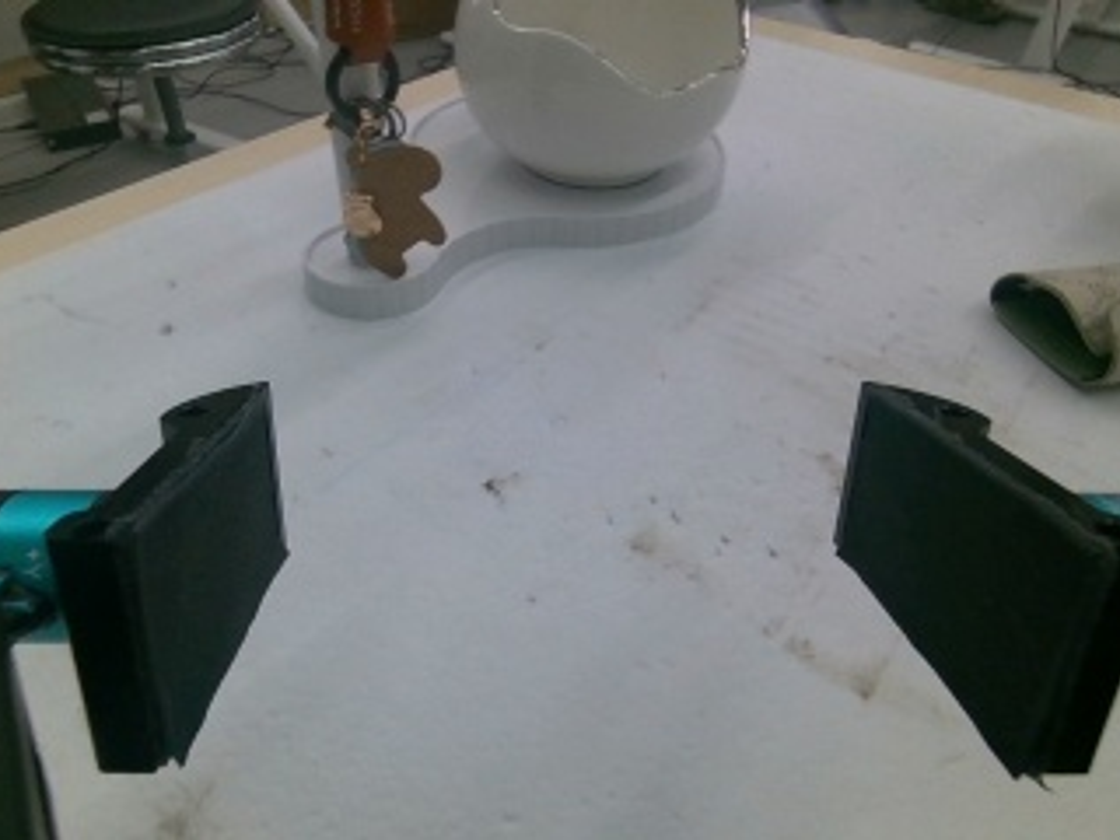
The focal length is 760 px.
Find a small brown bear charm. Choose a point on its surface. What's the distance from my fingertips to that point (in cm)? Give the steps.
Where the fingertips would meet: at (558, 470), depth ≈ 11.4 cm
Small brown bear charm: at (393, 218), depth ≈ 29.3 cm
Ahead = object depth - fingertip depth = 29.3 - 11.4 = 17.9 cm
Right of the fingertips ≈ -4.8 cm
Down from the fingertips ≈ -8.5 cm
Straight-line distance = sqrt(ahead^2 + right^2 + down^2) = sqrt(17.9^2 + (-4.8)^2 + (-8.5)^2) = 20.4 cm
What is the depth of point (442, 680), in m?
0.198
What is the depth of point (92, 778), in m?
0.178
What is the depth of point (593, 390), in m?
0.284
